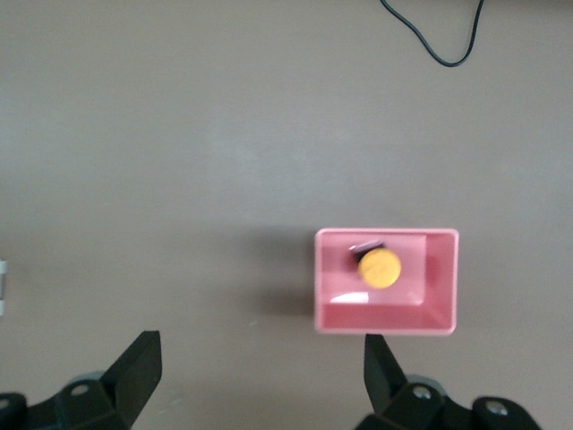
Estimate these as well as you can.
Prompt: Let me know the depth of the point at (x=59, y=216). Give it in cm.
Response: It's roughly 43.6 cm from the lens.

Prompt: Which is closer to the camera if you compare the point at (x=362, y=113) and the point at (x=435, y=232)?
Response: Looks like the point at (x=435, y=232).

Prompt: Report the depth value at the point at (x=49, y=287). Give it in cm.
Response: I'd say 44.2 cm.

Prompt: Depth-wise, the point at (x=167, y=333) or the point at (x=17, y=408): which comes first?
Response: The nearer one is the point at (x=17, y=408).

